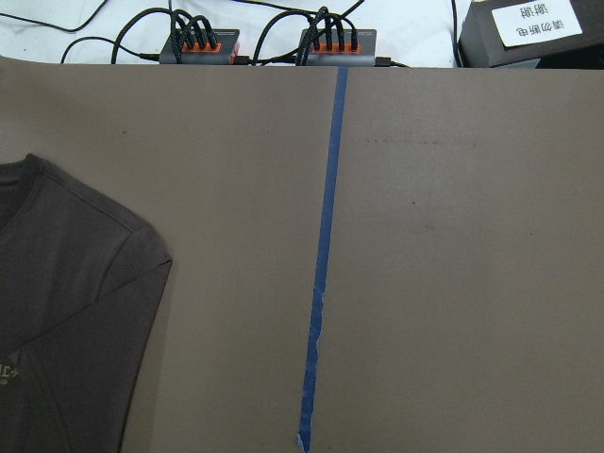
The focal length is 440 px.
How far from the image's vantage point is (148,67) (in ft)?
1.511

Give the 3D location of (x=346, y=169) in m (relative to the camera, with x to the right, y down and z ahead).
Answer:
(0.040, -0.052, 0.405)

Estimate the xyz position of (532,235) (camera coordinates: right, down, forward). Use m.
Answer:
(0.194, 0.009, 0.369)

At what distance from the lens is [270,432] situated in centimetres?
35.6

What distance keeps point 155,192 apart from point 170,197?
1.7 centimetres

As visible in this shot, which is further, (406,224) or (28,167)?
(28,167)

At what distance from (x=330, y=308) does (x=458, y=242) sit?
0.123 m

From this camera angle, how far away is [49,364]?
0.394 m

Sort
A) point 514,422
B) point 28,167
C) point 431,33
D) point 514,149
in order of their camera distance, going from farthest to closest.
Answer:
point 431,33
point 28,167
point 514,149
point 514,422

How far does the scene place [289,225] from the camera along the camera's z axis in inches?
15.68

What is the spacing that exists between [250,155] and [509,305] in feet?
0.868

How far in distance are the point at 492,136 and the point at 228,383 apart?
0.319 m

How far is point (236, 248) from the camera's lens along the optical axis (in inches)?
15.73

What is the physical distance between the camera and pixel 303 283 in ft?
1.258

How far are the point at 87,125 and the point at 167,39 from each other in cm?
20.6

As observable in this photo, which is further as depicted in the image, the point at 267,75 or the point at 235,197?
the point at 267,75

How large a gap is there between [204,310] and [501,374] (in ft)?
0.829

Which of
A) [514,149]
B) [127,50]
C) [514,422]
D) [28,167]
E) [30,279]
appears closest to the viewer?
[514,422]

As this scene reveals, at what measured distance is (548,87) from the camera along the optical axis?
1.312ft

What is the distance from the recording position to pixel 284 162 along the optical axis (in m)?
0.414

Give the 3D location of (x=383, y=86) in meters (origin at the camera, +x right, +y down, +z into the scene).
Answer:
(0.078, -0.134, 0.421)

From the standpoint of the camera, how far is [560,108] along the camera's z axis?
394 mm

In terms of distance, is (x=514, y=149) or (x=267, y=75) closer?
(x=514, y=149)
